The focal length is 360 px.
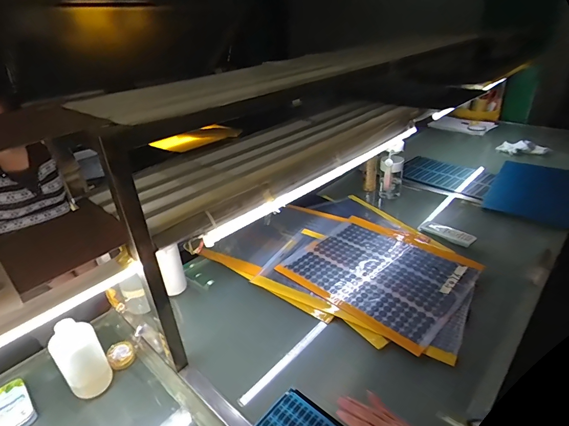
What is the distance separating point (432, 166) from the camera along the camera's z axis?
63.27 inches

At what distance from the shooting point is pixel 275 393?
0.75 metres

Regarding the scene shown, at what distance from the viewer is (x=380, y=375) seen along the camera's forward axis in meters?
0.73

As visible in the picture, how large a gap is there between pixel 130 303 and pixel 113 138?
0.50 metres

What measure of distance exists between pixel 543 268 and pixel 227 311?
91.2 cm

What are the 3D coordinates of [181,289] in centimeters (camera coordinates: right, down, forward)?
(-26.9, 20.0, 92.8)

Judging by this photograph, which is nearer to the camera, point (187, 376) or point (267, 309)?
point (187, 376)

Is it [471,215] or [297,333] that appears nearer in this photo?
[297,333]

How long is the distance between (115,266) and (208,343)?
20.47 inches

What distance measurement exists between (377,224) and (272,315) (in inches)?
18.08

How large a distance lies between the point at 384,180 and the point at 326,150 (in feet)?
1.77

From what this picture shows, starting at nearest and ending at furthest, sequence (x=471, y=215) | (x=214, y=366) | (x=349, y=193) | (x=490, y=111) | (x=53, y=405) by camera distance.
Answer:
(x=53, y=405) → (x=214, y=366) → (x=471, y=215) → (x=349, y=193) → (x=490, y=111)

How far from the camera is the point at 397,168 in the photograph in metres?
1.31

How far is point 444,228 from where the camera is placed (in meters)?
1.11

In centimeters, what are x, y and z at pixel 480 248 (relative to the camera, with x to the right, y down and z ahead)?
(58.1, 10.5, 105.3)

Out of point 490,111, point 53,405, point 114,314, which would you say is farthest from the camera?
point 490,111

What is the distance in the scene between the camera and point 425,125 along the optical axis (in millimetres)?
2054

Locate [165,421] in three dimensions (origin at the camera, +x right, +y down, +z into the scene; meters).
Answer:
(-0.221, 0.385, 0.657)

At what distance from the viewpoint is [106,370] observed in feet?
2.36

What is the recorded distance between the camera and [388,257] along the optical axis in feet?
3.35

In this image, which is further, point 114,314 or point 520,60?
point 520,60

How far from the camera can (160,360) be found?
2.533ft

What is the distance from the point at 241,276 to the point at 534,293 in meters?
0.80
